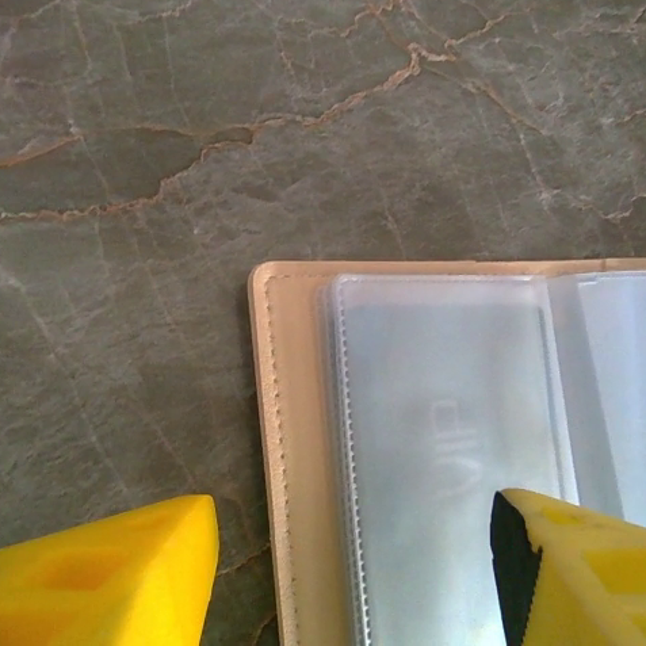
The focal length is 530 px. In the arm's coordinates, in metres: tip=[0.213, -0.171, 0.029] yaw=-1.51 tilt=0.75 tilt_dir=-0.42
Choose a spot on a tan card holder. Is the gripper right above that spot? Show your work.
Tan card holder: at (283, 287)
Where the gripper would land: (321, 507)
Offset right in the picture ~ -0.007 m
Offset up in the picture ~ 0.046 m
Picture right, in the arm's axes = (cos(yaw), sin(yaw)) = (cos(-1.51), sin(-1.51)) = (0.061, -0.998)
Picture up, in the arm's axes = (-sin(yaw), cos(yaw)) = (0.998, 0.061)
Move = offset right * picture right + offset up * picture up = -0.007 * (0.061, -0.998) + 0.046 * (0.998, 0.061) = (0.045, 0.010) m
Goal = tip + move = (0.213, -0.171) + (0.045, 0.010) = (0.258, -0.161) m
Length of the move = sqrt(0.045**2 + 0.010**2) = 0.046 m
Lined up (within 0.02 m)? 0.046 >= 0.02, so no
